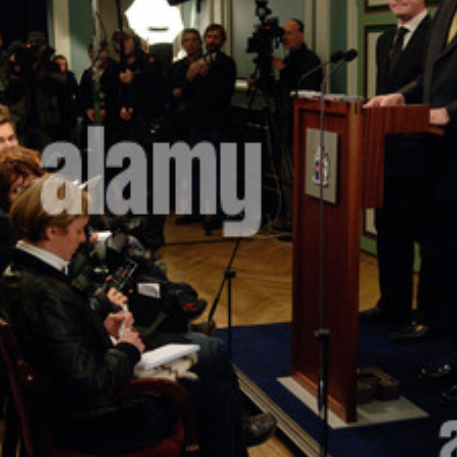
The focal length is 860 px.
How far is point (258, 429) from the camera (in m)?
2.648
